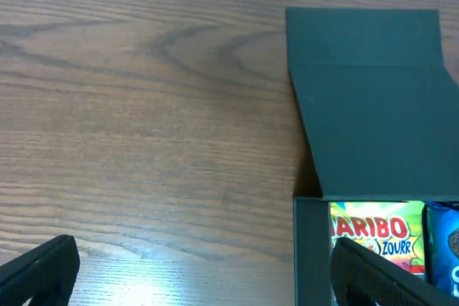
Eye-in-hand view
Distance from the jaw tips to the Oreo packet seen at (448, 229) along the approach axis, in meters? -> 0.151 meters ahead.
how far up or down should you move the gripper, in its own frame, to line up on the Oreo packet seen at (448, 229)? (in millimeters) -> Shift 123 millimeters down.
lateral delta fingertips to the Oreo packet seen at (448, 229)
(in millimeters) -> From here, 256 millimeters to the right.
